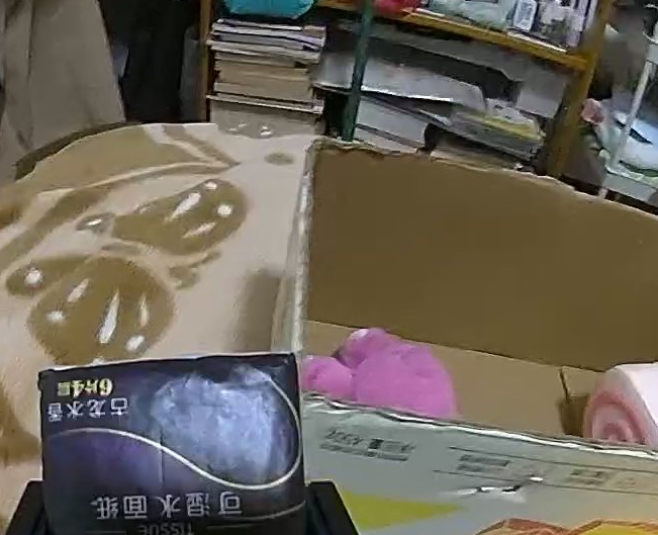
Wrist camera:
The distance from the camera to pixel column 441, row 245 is two hundred ninety-eight millimetres.
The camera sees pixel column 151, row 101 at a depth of one thousand one hundred seventeen millimetres.
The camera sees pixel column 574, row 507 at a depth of one hundred eighty-five millimetres.
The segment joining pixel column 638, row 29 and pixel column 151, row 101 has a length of eight hundred seventy-seven millimetres.
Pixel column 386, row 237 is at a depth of two hundred ninety-five millimetres.
